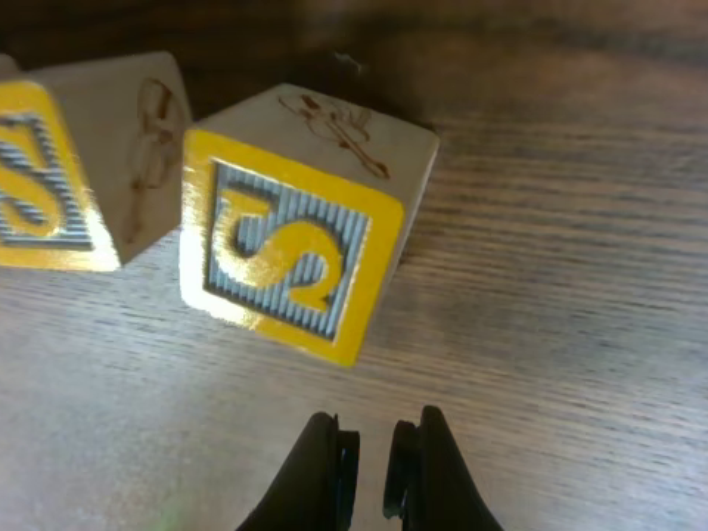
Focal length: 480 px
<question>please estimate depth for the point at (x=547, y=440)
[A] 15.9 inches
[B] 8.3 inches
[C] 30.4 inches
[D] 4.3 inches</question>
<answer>[D] 4.3 inches</answer>
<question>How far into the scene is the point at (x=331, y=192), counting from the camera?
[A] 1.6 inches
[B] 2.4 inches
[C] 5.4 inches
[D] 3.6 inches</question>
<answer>[B] 2.4 inches</answer>
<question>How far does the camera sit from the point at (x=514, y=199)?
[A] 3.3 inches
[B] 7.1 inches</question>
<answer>[A] 3.3 inches</answer>
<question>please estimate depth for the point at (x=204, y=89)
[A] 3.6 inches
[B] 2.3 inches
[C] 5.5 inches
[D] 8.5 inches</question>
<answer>[A] 3.6 inches</answer>
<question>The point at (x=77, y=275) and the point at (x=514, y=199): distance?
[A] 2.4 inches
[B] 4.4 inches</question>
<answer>[B] 4.4 inches</answer>
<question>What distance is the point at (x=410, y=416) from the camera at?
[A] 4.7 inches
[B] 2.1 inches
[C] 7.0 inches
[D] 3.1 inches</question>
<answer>[A] 4.7 inches</answer>
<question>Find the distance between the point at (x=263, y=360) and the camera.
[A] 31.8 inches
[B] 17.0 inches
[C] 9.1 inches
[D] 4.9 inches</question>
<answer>[D] 4.9 inches</answer>
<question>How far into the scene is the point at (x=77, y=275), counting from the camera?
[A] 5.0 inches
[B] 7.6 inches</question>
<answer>[A] 5.0 inches</answer>
